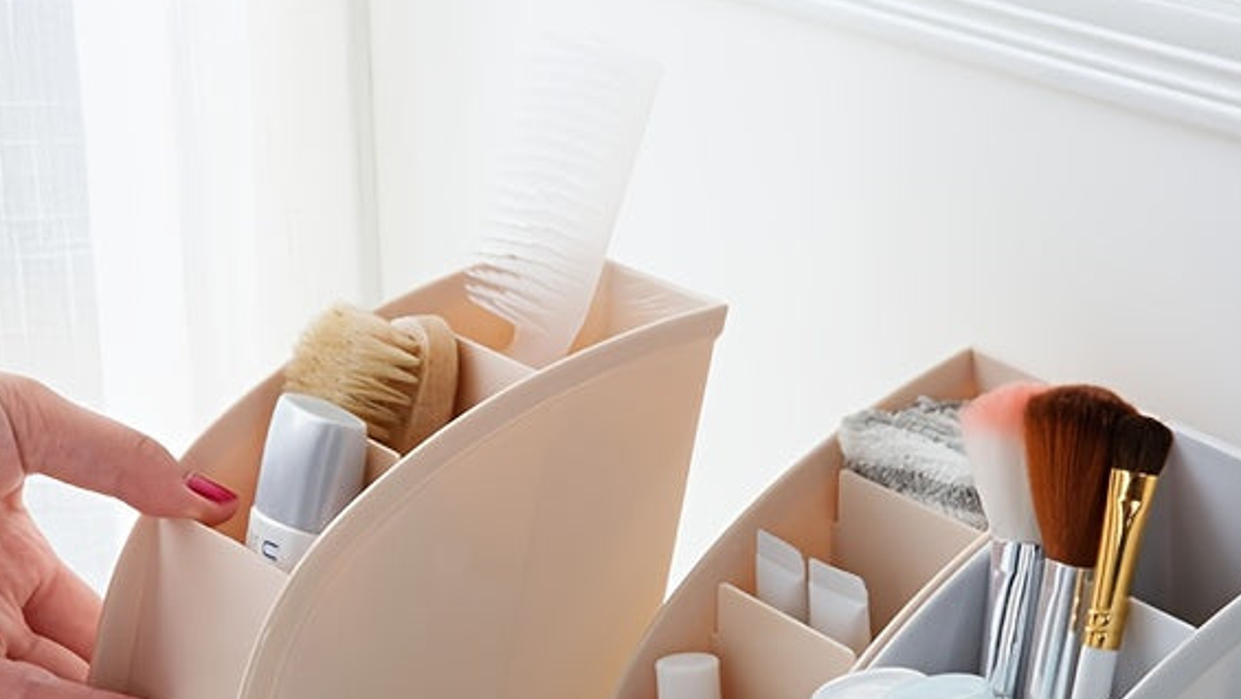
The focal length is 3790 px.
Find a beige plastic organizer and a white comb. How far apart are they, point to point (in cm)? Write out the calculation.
Beige plastic organizer: at (763, 667), depth ≈ 105.0 cm
White comb: at (563, 190), depth ≈ 114.3 cm
Difference in the image plane ≈ 15.4 cm
Depth difference = 114.3 - 105.0 = 9.3 cm
Total distance = √(difference in the image plane² + depth difference²) = √(15.4² + 9.3²) = 18.0 cm
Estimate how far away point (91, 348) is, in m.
1.435
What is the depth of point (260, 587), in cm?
107.6
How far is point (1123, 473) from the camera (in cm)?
95.9
